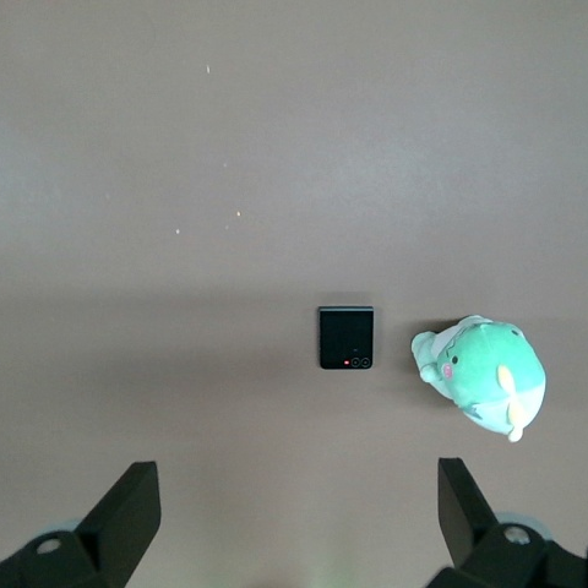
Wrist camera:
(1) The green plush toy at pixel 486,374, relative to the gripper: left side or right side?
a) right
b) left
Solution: a
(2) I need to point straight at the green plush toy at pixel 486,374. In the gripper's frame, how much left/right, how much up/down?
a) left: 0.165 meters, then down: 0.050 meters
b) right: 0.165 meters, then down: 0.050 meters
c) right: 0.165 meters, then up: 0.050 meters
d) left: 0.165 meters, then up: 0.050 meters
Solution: b
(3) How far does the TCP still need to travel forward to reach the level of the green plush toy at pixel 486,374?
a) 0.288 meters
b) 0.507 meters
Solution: a
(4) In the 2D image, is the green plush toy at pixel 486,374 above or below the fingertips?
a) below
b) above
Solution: b
